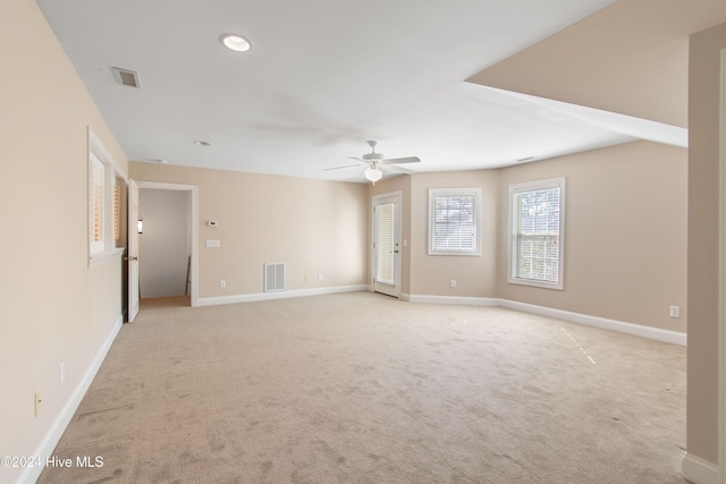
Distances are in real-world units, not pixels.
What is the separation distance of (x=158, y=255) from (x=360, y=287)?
452 cm

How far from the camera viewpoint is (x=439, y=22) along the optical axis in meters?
2.01

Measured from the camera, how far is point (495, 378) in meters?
3.10

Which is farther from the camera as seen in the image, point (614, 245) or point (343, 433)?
point (614, 245)

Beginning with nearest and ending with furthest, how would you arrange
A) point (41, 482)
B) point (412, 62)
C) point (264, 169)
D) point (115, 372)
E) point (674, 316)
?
point (41, 482) → point (412, 62) → point (115, 372) → point (674, 316) → point (264, 169)

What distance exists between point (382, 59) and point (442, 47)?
43 cm

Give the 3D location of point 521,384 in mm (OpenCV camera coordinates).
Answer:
(1365, 1233, 2959)

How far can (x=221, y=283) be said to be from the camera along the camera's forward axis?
6410mm

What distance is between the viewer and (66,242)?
2.38m

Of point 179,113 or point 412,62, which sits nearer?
point 412,62

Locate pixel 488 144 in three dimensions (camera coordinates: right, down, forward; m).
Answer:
(1.69, -1.32, 4.64)

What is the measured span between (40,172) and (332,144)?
321 cm

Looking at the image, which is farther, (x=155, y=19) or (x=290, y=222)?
(x=290, y=222)

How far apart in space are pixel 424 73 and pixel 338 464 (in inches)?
107

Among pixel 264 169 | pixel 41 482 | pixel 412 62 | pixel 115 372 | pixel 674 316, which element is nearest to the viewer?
pixel 41 482

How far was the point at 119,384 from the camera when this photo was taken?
9.62 ft

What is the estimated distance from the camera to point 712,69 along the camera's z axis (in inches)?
70.4

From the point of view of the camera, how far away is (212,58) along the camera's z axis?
2451mm

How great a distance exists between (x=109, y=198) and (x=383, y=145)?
3.50 metres

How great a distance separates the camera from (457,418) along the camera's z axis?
7.87ft

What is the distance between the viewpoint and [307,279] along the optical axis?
7.39 metres

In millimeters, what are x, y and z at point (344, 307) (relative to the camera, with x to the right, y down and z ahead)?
(-334, 1175, 6125)

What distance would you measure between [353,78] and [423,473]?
274cm
